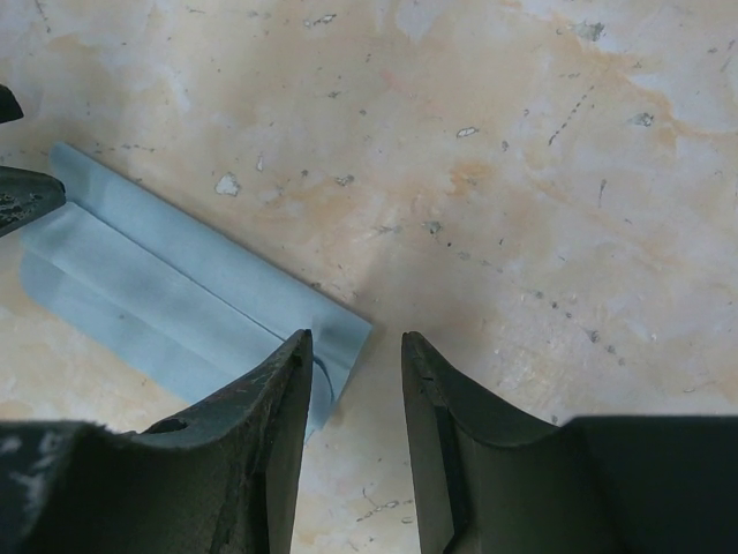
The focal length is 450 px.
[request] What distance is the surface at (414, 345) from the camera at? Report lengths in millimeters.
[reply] 128 mm
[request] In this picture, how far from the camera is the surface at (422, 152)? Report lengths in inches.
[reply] 5.9 in
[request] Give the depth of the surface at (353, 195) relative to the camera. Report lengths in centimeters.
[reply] 15.4 cm
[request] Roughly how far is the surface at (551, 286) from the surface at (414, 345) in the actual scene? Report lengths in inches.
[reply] 2.1 in
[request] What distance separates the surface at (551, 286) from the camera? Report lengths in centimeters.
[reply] 14.6 cm
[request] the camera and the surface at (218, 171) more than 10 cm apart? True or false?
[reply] True
